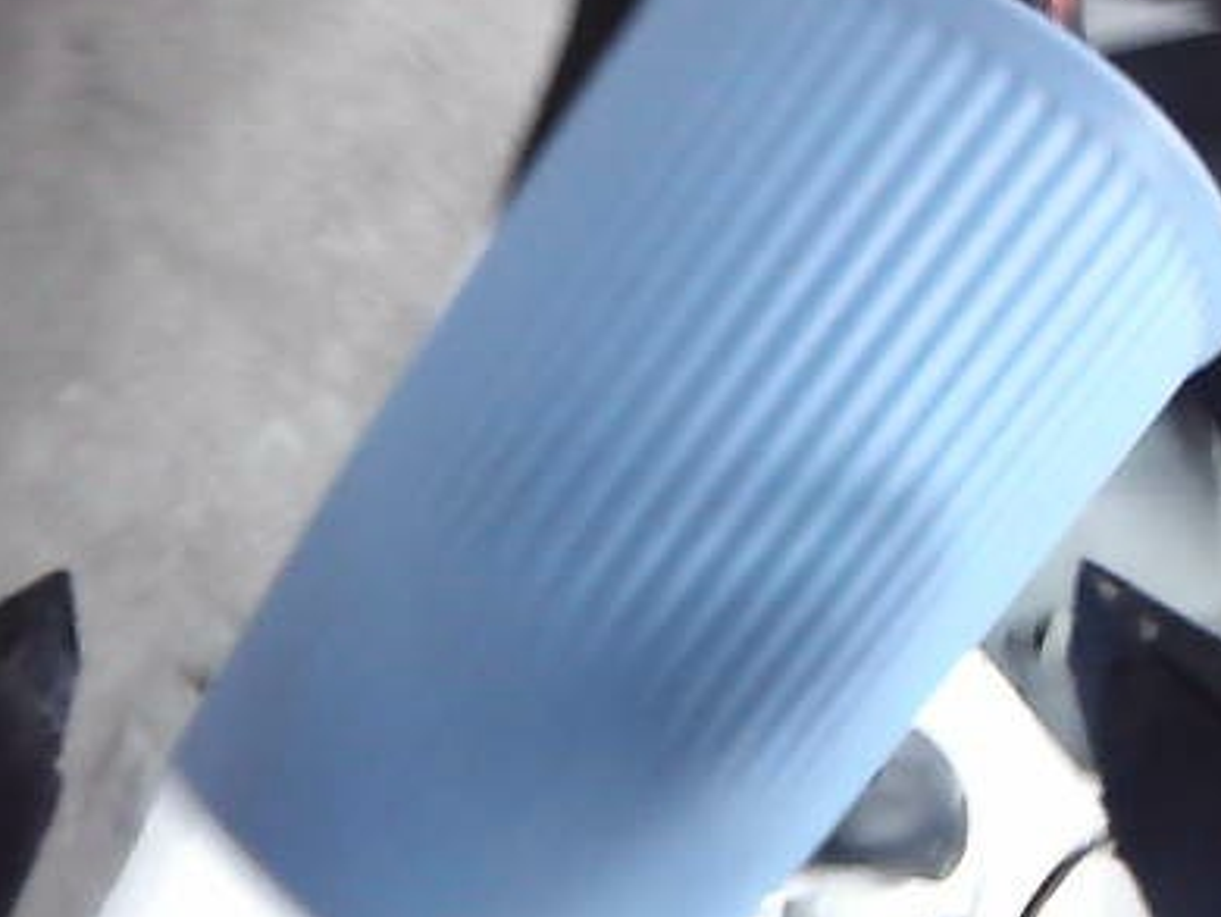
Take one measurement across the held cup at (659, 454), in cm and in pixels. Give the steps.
Actual span ≈ 5.9 cm
Opposite edges: (462, 294), (937, 681)
Span in the image = sqrt((937 - 462)^2 + (681 - 294)^2) = 613 px
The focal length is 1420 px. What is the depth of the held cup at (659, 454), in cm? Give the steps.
Distance = focal length * actual span / span in the image = 1420 * 5.9 / 613 = 13.7 cm
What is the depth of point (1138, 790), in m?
0.109
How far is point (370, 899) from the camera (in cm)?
12.6
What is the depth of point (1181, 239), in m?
0.130
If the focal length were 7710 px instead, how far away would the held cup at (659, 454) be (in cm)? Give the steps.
Distance = focal length * actual span / span in the image = 7710 * 5.9 / 613 = 74.2 cm
